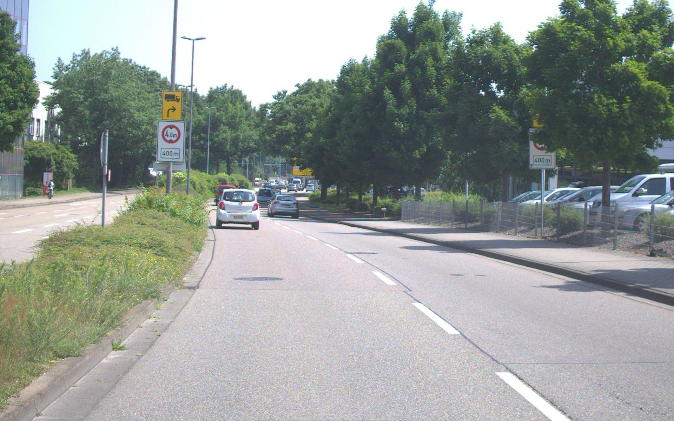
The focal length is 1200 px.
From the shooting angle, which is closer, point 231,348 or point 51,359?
point 51,359

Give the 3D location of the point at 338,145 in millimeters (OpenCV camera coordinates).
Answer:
(231, -3670, 72772)

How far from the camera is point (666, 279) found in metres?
19.9

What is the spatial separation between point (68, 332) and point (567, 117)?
82.8 feet

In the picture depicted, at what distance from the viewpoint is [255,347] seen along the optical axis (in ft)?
38.5

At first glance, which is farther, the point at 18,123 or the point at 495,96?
the point at 18,123

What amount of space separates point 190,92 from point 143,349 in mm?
25928

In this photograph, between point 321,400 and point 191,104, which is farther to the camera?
point 191,104

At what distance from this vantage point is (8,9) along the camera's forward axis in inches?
2923

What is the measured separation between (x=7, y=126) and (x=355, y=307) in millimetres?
61148

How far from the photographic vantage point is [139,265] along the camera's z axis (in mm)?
15397

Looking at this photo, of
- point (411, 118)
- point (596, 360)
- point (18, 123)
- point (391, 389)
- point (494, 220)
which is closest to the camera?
point (391, 389)

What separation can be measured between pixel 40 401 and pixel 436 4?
60.2m

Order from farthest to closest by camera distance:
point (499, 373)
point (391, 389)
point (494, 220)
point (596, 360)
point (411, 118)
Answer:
point (411, 118), point (494, 220), point (596, 360), point (499, 373), point (391, 389)

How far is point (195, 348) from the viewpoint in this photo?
11.6m

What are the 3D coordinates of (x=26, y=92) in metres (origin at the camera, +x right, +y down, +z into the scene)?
(-19.10, -6.99, 74.43)

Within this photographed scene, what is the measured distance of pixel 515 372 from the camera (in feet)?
33.8

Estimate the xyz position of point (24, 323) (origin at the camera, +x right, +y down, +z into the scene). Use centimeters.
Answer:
(-241, 91, 935)

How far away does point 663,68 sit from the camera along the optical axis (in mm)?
33465

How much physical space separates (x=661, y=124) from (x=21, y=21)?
167ft

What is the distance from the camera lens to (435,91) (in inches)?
2501

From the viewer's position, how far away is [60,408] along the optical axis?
8.40 meters

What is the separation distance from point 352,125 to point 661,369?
185 feet
